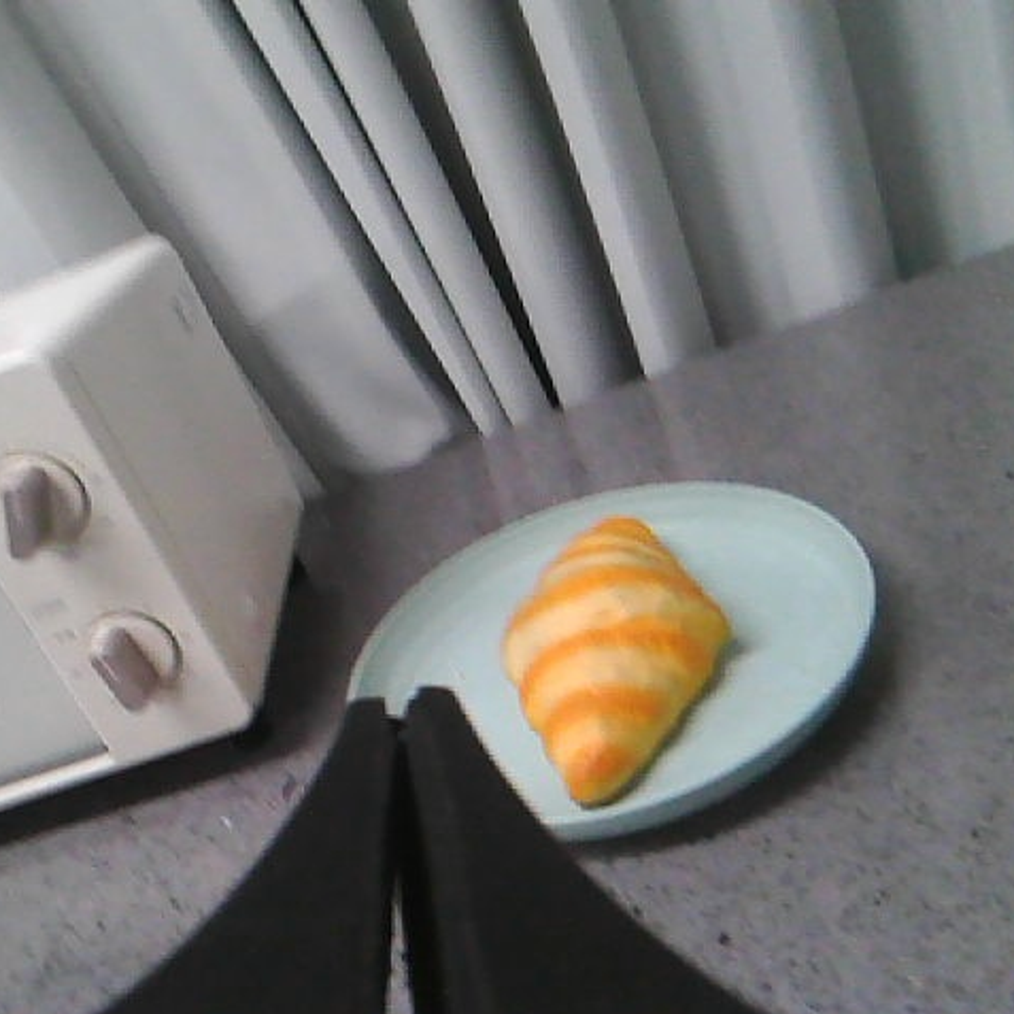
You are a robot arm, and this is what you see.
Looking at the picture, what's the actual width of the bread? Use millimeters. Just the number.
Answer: 80
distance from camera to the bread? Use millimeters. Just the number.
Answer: 362
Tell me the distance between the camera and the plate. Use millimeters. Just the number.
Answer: 411
